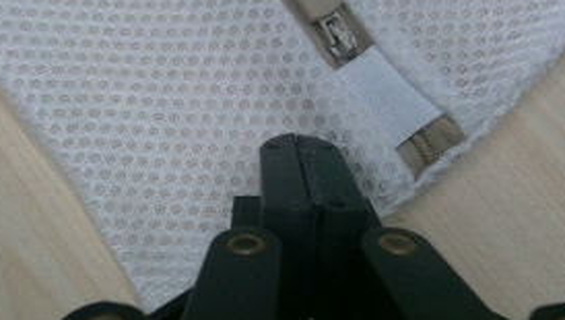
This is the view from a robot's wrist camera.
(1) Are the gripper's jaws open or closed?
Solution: The gripper's jaws are closed.
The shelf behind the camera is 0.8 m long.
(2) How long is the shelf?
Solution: The shelf is 0.8 m long.
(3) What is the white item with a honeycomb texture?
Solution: a mesh fabric bag
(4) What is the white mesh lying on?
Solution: a light wooden surface
(5) Depth of the point at [157, 238] from the viewer, in cm? Just the number.
Solution: 11
(6) From where the camera sits, does the zipper slider near [326, 13] lie nearer than the point at [231, 288]? Answer yes or no.
Solution: no
(7) What is the depth value of the point at [17, 27], in cm? Just the number.
Solution: 12
